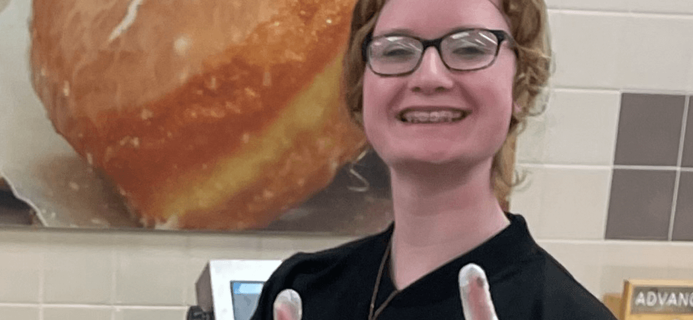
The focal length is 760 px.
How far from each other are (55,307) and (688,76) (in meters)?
1.18

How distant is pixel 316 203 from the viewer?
131 centimetres

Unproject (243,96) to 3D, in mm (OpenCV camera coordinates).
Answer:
(-170, -105, 1258)

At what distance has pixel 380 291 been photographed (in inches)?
26.8

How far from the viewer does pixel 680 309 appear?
1.26 meters

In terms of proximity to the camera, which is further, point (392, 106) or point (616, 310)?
point (616, 310)

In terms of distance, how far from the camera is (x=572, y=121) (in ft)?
4.35

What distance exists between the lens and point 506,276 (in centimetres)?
64

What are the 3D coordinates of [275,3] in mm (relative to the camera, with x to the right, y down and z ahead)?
(-115, -255, 1238)

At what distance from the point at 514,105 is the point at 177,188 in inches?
30.4

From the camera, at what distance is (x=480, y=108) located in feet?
2.02

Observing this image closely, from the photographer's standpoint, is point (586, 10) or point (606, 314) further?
point (586, 10)

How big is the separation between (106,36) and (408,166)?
0.78 metres

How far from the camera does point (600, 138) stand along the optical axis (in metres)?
1.33

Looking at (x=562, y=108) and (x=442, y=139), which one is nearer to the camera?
(x=442, y=139)

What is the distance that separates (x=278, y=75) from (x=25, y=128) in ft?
1.39

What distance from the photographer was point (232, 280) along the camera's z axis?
3.39ft

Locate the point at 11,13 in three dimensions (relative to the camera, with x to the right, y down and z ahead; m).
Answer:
(-0.54, -0.23, 1.23)

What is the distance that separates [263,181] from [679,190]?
2.45 ft

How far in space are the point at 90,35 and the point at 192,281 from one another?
1.47 ft

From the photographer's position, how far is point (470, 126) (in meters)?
0.62
